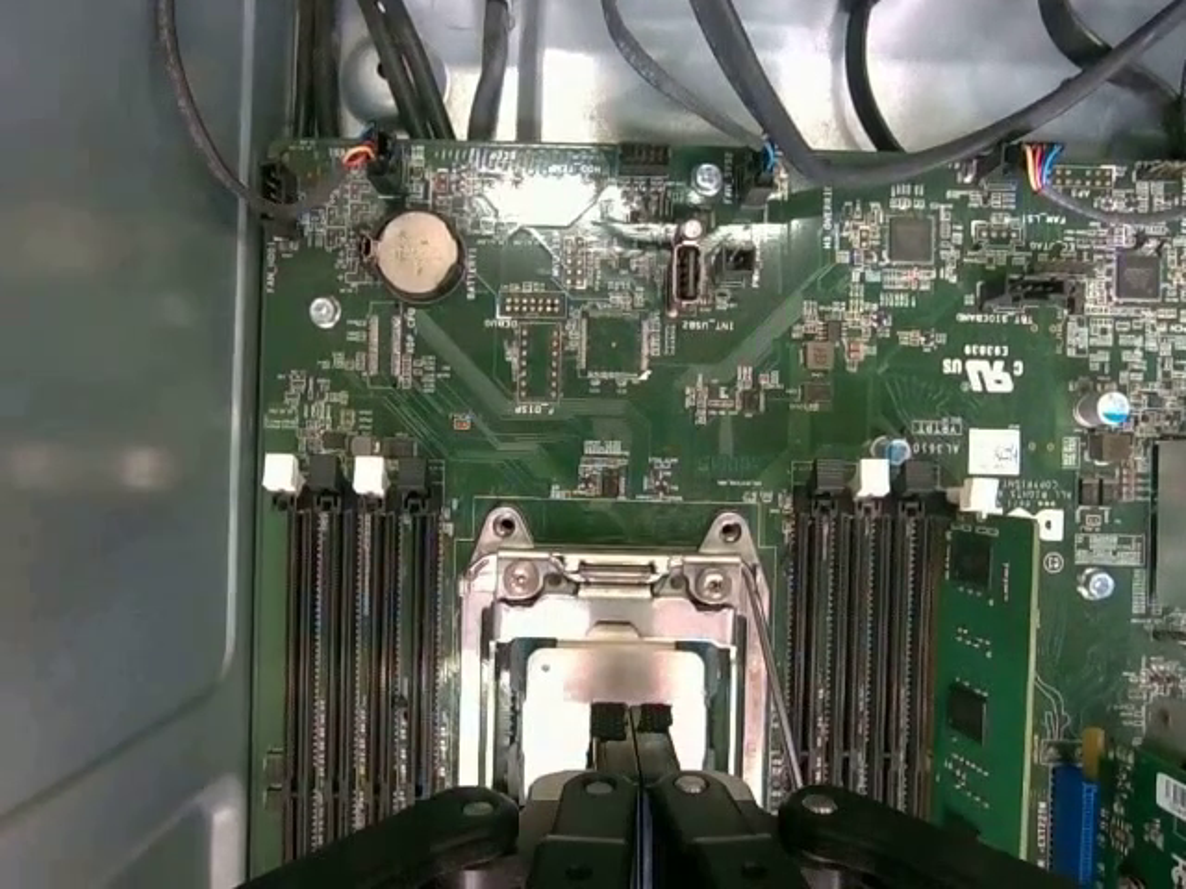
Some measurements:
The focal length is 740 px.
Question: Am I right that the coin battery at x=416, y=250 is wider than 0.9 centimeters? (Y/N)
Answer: Y

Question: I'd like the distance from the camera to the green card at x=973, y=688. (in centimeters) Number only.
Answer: 16.3

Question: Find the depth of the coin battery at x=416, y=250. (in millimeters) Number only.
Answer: 177

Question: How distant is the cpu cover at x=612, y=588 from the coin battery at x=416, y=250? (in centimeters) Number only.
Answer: 9.4

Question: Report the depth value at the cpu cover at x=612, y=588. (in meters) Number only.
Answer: 0.177

